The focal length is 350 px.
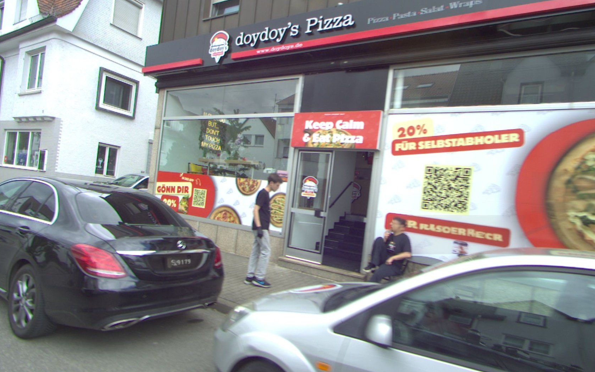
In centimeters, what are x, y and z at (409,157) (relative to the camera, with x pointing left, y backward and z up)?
(-188, -586, 46)

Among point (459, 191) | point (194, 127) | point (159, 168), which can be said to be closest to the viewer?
point (459, 191)

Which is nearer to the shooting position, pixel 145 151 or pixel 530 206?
pixel 530 206

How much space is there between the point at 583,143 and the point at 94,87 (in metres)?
15.2

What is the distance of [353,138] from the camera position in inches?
247

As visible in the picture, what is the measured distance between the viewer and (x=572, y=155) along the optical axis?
4.72 metres

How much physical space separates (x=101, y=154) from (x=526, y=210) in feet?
58.5

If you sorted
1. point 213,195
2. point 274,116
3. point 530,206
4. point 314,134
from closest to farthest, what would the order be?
1. point 530,206
2. point 314,134
3. point 274,116
4. point 213,195

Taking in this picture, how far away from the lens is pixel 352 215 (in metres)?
10.1

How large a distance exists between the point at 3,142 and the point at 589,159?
19.6 meters

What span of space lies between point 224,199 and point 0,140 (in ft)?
44.2

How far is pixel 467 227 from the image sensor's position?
17.4 ft

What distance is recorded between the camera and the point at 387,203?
5996mm

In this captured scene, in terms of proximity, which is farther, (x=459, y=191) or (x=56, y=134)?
(x=56, y=134)

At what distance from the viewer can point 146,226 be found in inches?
140

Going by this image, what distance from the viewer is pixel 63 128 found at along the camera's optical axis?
13.0 meters

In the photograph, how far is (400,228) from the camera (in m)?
5.44

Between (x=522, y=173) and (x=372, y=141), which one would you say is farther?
(x=372, y=141)

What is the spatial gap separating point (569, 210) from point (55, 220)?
6074 mm

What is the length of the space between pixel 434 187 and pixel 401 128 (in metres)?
1.13

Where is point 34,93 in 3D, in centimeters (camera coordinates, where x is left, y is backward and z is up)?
(971, -1319, 325)

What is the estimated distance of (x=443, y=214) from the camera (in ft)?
18.1

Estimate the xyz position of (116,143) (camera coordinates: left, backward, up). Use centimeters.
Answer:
(747, -1466, 170)
